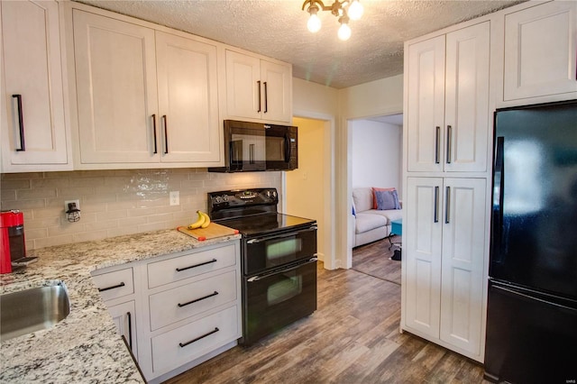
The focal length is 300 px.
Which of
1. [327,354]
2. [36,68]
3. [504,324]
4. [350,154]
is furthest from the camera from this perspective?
[350,154]

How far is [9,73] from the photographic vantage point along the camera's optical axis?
1479 mm

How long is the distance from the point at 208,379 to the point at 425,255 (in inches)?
70.3

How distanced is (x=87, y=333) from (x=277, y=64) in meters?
2.48

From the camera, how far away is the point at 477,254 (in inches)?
79.6

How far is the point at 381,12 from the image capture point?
1.88 meters

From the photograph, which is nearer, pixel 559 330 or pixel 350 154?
pixel 559 330

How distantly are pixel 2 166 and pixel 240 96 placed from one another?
1.57m

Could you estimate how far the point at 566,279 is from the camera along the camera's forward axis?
64.2 inches

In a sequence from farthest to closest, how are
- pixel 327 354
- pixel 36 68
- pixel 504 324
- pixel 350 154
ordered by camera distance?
pixel 350 154 > pixel 327 354 > pixel 504 324 > pixel 36 68

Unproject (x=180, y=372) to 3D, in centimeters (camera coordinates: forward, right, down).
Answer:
(205, -74, 124)

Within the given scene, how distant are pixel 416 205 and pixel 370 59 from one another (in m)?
1.41

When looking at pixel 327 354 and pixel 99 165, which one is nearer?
pixel 99 165

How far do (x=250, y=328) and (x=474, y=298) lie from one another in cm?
161

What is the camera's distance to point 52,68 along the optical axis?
163 cm

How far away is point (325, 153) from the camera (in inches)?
152

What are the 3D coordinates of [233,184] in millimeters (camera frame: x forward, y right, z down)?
(2818, -515, -72)

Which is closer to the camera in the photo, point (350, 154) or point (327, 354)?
point (327, 354)

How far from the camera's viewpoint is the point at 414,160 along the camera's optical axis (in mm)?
2309

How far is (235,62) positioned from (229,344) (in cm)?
224

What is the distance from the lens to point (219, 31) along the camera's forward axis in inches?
84.9

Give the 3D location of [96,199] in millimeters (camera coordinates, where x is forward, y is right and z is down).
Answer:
(2098, -1352, 54)

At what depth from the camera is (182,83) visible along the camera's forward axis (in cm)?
216
